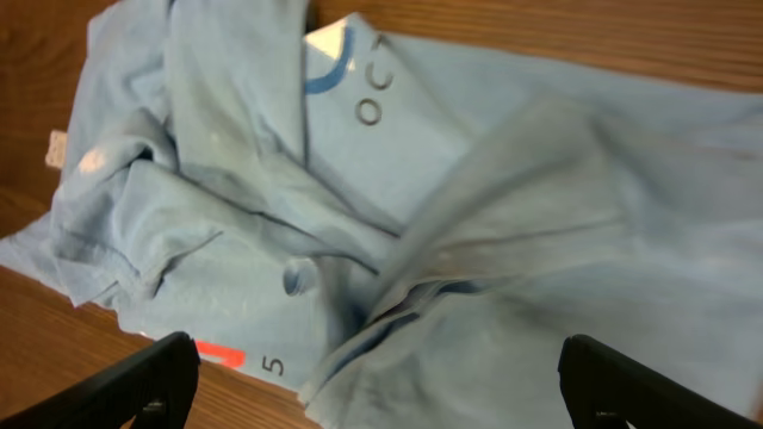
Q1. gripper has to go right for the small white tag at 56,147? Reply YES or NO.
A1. NO

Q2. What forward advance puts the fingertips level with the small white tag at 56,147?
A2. 8.4 in

